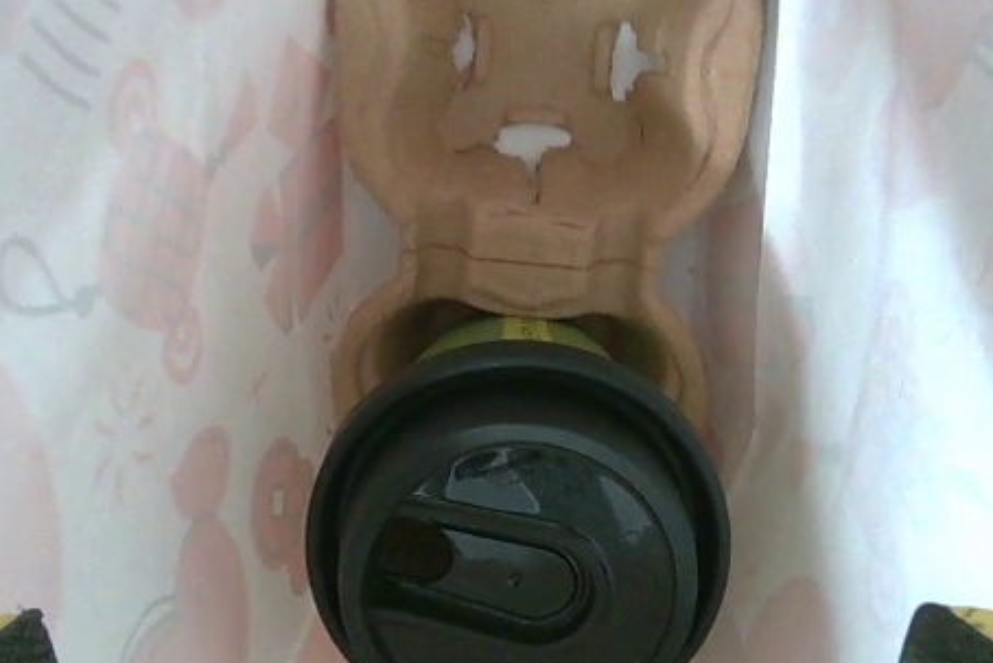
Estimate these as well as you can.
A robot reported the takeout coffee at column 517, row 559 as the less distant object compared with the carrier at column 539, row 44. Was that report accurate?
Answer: yes
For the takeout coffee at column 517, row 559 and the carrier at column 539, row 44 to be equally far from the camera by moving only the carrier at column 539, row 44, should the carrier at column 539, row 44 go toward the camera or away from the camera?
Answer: toward the camera
